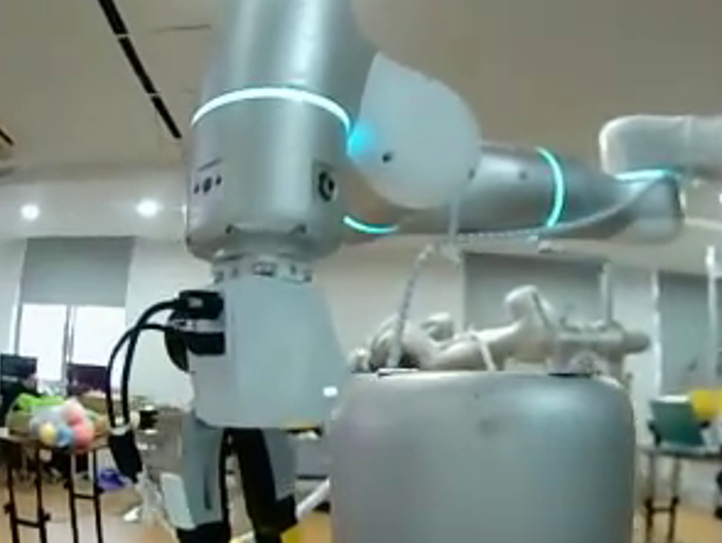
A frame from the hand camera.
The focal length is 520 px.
The camera sees the spot at (180, 269) at a depth of 5.0 m.
The camera sees the spot at (325, 106) at a depth of 0.3 m.
The camera sees the spot at (585, 20) at a depth of 2.1 m.
The camera sees the spot at (155, 205) at a depth of 4.5 m.
The camera sees the spot at (529, 114) at a depth of 3.0 m.
The camera sees the spot at (84, 300) at a depth of 4.8 m.
Taking depth into account, the spot at (529, 114) and the spot at (84, 300) are 4.4 m apart.
